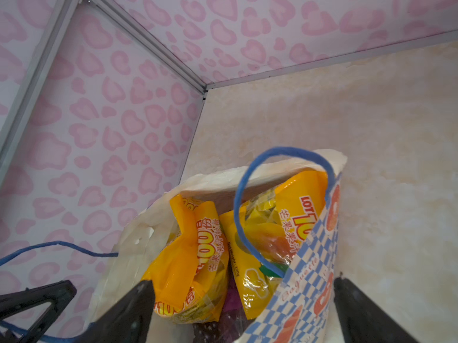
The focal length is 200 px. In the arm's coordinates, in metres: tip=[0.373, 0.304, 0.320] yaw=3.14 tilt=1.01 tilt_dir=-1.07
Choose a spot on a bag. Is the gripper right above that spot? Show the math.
Bag: at (288, 328)
Spot straight below the gripper: (327, 273)
Error right in the picture ≈ -0.039 m
Error up in the picture ≈ -0.046 m
Picture right, in the arm's axes = (cos(yaw), sin(yaw)) = (cos(3.14), sin(3.14)) = (-1.000, 0.002)
Picture up, in the arm's axes = (-sin(yaw), cos(yaw)) = (-0.002, -1.000)
Move = error right · picture right + error up · picture up = -0.039 · (-1.000, 0.002) + (-0.046) · (-0.002, -1.000) = (0.039, 0.046) m
Target = tip + move = (0.373, 0.304) + (0.039, 0.046) = (0.412, 0.350) m
Distance to move = √(0.039² + 0.046²) = 0.060 m
Lined up (within 0.02 m)? 0.060 ≥ 0.02, so no
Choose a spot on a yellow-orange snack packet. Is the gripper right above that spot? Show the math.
Yellow-orange snack packet: at (186, 272)
Spot straight below the gripper: (327, 273)
Error right in the picture ≈ -0.121 m
Error up in the picture ≈ 0.002 m
Picture right, in the arm's axes = (cos(yaw), sin(yaw)) = (cos(3.14), sin(3.14)) = (-1.000, 0.002)
Picture up, in the arm's axes = (-sin(yaw), cos(yaw)) = (-0.002, -1.000)
Move = error right · picture right + error up · picture up = -0.121 · (-1.000, 0.002) + 0.002 · (-0.002, -1.000) = (0.121, -0.002) m
Target = tip + move = (0.373, 0.304) + (0.121, -0.002) = (0.494, 0.302) m
Distance to move = √(0.121² + (-0.002)²) = 0.121 m
Lined up (within 0.02 m)? 0.121 ≥ 0.02, so no
